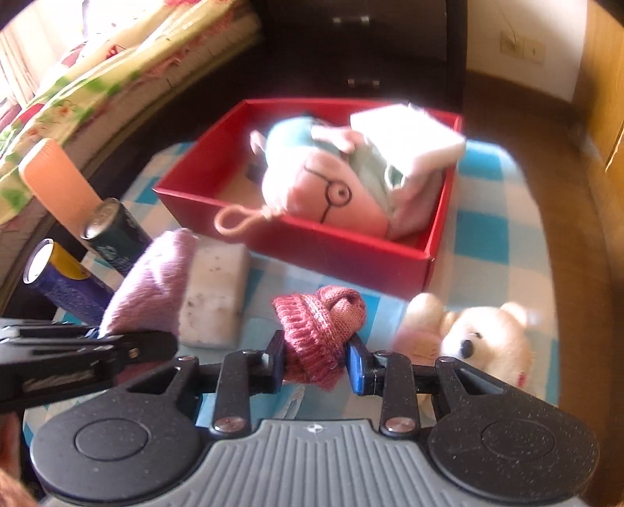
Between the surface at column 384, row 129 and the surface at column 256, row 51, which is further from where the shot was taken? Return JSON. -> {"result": "surface at column 256, row 51"}
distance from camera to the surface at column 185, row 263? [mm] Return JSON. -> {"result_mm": 151}
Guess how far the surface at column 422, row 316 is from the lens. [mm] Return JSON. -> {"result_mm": 175}
